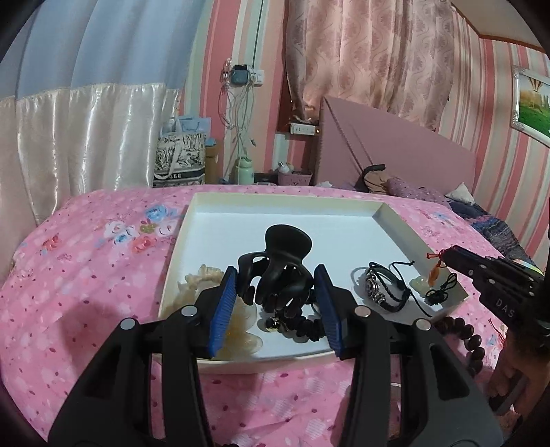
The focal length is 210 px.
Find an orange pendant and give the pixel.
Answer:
(434, 272)

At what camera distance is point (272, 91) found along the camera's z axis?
1.010 m

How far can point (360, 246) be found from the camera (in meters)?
0.285

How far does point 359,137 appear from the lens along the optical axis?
3.687ft

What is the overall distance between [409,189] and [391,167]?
13.17 inches

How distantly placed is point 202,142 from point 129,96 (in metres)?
0.377

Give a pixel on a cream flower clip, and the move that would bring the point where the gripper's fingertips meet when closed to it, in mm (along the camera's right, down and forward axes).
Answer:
(241, 327), offset (-25, 49, 18)

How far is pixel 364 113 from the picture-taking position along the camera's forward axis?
42.91 inches

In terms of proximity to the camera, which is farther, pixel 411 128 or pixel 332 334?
pixel 411 128

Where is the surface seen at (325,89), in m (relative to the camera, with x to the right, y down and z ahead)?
(0.296, -0.741, 1.033)

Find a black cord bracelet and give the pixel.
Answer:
(385, 285)

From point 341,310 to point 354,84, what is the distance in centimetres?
135.5

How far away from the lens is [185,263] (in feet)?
0.693

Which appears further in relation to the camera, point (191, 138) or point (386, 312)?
point (191, 138)

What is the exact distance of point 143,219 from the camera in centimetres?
26.0

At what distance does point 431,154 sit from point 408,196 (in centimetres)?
77.6

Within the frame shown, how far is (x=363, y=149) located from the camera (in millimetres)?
1153

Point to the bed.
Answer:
(86, 275)

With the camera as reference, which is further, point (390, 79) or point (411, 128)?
point (411, 128)

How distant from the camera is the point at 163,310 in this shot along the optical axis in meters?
0.132

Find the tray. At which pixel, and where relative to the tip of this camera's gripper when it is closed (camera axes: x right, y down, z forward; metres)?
[347, 206], offset (0.126, -0.056, 0.218)

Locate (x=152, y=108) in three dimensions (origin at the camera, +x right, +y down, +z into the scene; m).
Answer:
(-0.355, -0.325, 0.486)

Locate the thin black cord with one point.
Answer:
(442, 291)
